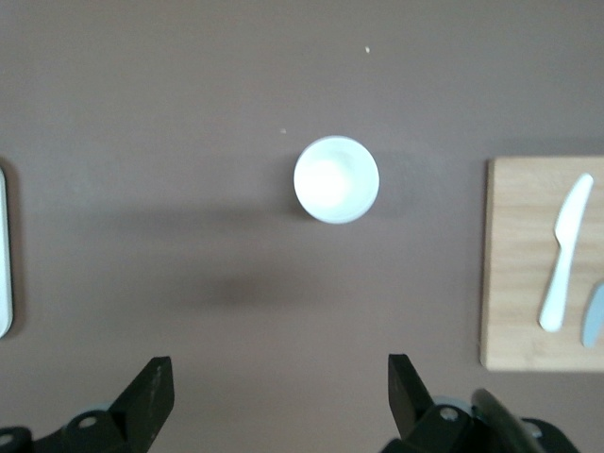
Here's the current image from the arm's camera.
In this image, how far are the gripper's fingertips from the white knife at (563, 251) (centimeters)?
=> 37.6 centimeters
